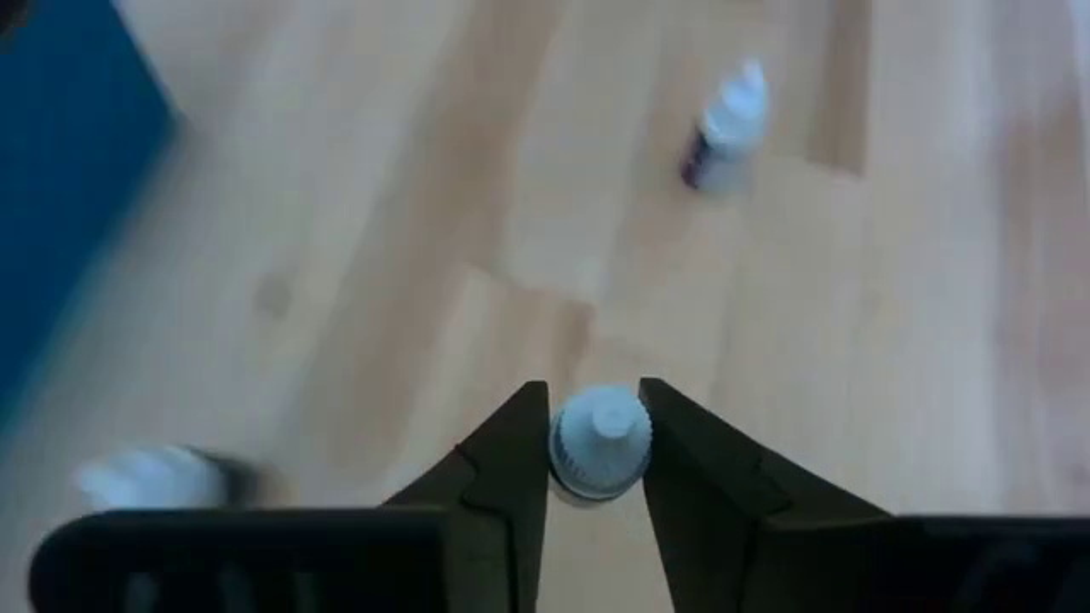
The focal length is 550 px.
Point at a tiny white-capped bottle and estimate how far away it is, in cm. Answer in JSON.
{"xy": [728, 137], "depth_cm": 18.5}
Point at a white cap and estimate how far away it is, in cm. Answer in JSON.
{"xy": [600, 436], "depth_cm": 8.3}
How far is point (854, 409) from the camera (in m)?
0.175
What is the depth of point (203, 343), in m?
0.169
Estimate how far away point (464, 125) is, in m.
0.204
